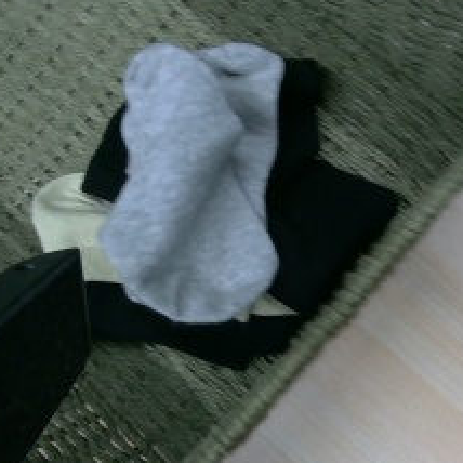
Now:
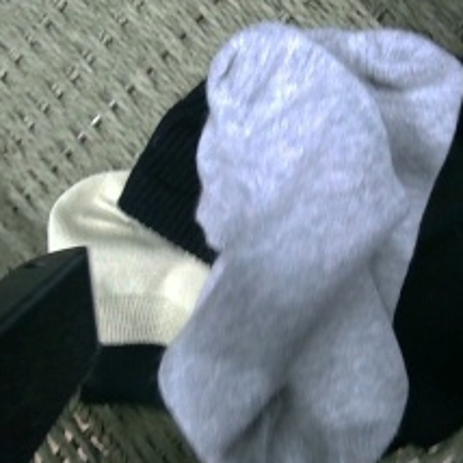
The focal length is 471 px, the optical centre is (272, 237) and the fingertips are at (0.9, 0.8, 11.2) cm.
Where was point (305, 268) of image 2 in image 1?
[177, 160]
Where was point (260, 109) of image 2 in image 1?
[152, 89]
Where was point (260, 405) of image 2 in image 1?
[164, 257]
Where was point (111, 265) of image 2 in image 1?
[77, 226]
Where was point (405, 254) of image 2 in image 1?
[263, 175]
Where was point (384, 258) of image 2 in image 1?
[240, 166]
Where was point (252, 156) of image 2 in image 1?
[148, 115]
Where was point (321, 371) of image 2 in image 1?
[216, 257]
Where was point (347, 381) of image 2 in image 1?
[235, 262]
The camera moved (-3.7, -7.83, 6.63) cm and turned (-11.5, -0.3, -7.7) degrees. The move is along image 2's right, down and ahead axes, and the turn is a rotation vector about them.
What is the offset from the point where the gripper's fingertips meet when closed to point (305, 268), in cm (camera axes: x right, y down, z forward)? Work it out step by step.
Match in image 1: (177, 160)
Lens distortion: small
Corrected for the turn = (177, 160) rotated by (11.5, 0.3, 7.7) degrees = (193, 46)
Disparity in y = 46 - 268 = -222 px
Pixels from centre = 46 - 237 = -191 px
Depth = (focal length * move down - pixels from centre * move ahead) / disparity = (471 * (-7.83) - (-191) * 6.63) / (-222) = (-3687.93 - (-1266.33)) / (-222) = -2421.6 / (-222) = 10.9 cm
Right of the camera = (x - centre x) * depth / focal length = (305 - 272) * 10.9 / 471 = 0.8 cm
Down from the camera = (y - centre y) * depth / focal length = (268 - 237) * 10.9 / 471 = 0.7 cm
Offset = (right, down, depth) - fingertips = (0.8, 0.7, 10.9) - (0.9, 0.8, 11.2) = (-0.1, -0.1, -0.3) cm
Is that point where the fingertips would close? yes
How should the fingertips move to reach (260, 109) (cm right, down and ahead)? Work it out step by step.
Match in image 1: (152, 89)
Lens distortion: small
Corrected for the turn = (152, 89) rotated by (11.5, 0.3, 7.7) degrees = (173, -40)
Disparity in y = -40 - 109 = -149 px
Pixels from centre = -40 - 237 = -277 px
Depth = (focal length * move down - pixels from centre * move ahead) / disparity = (471 * (-7.83) - (-277) * 6.63) / (-149) = (-3687.93 - (-1836.51)) / (-149) = -1851.42 / (-149) = 12.4 cm
Right of the camera = (x - centre x) * depth / focal length = (260 - 272) * 12.4 / 471 = -0.3 cm
Down from the camera = (y - centre y) * depth / focal length = (109 - 237) * 12.4 / 471 = -3.4 cm
Offset = (right, down, depth) - fingertips = (-0.3, -3.4, 12.4) - (0.9, 0.8, 11.2) = (-1.2, -4.2, 1.2) cm
Is that point where the fingertips would close? no
